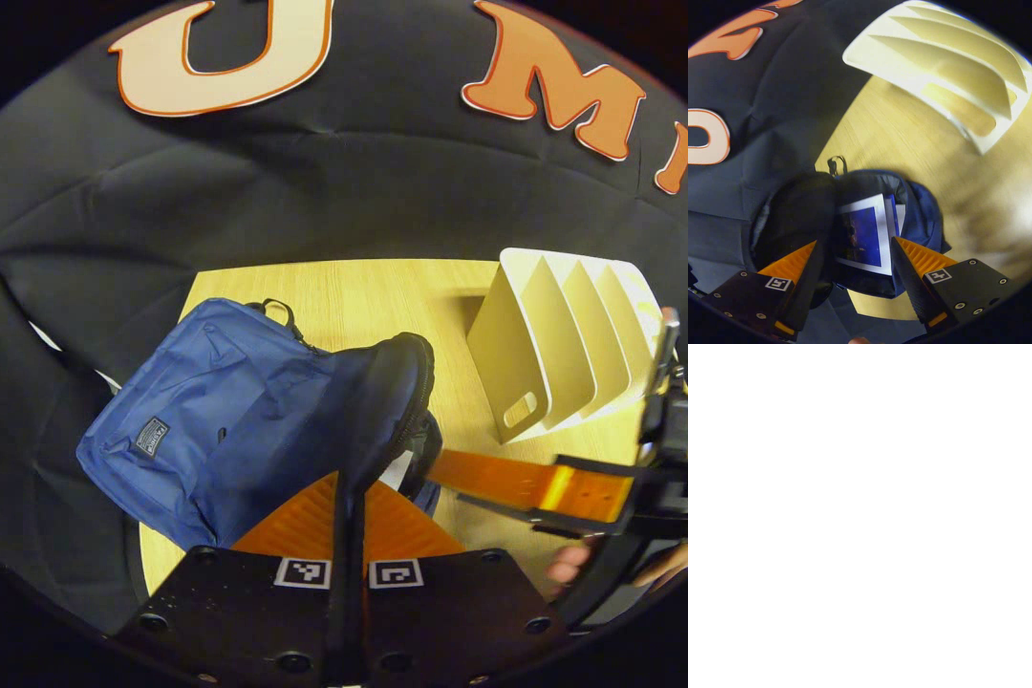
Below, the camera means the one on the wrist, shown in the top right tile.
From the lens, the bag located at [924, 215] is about 21.3 centimetres away.
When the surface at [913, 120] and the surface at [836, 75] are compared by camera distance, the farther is the surface at [836, 75].
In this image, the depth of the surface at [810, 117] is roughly 45.5 centimetres.
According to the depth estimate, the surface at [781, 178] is 62.1 centimetres from the camera.
